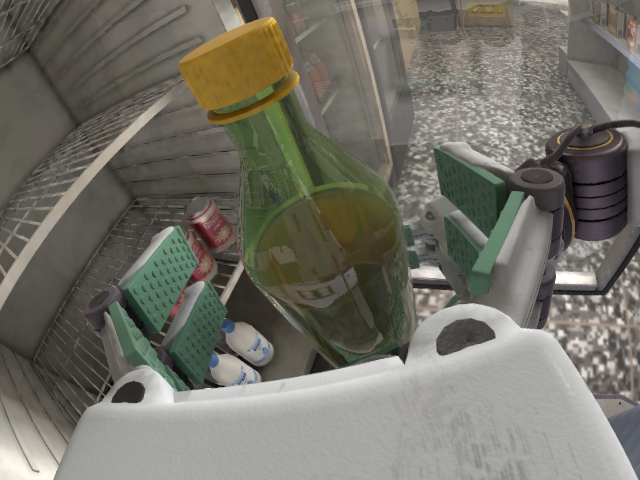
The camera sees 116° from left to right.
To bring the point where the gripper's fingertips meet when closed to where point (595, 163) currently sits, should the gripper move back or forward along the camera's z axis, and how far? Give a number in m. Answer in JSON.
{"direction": "forward", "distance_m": 0.021}

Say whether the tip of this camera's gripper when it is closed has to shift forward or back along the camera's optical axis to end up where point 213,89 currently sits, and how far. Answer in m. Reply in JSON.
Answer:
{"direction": "back", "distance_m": 0.056}

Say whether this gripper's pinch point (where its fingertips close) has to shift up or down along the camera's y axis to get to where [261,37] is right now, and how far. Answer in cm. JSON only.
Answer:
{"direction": "up", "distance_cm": 5.2}

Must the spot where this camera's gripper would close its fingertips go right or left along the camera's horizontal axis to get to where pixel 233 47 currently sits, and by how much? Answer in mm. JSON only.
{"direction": "left", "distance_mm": 20}

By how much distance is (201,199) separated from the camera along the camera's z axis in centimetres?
56.0

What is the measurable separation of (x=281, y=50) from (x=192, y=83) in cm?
2.6

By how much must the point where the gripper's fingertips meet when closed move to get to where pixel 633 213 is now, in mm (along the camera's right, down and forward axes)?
(235, -20, 22)

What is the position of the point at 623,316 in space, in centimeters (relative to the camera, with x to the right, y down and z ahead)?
(115.7, 29.2, 77.9)

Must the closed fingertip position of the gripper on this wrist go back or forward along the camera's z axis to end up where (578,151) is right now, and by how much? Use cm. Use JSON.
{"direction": "forward", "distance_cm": 3.3}

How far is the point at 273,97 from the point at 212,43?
0.084 feet

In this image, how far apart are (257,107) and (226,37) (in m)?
0.024

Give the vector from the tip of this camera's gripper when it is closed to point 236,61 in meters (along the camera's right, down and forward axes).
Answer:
(-0.019, -0.045, -0.062)

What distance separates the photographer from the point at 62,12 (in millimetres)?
394

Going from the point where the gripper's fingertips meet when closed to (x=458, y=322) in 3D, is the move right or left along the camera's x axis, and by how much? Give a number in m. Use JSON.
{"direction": "right", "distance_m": 0.020}

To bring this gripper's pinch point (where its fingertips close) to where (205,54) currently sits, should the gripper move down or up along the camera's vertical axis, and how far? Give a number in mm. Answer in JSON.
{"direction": "up", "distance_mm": 46}

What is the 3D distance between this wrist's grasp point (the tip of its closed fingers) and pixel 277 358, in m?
0.716

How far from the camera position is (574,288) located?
0.604 meters

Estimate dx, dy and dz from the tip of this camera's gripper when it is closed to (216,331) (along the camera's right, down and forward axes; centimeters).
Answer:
(-4.6, 4.1, 0.4)

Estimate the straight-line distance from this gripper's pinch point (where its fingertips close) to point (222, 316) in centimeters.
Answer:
5.9

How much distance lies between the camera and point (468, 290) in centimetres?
16.3
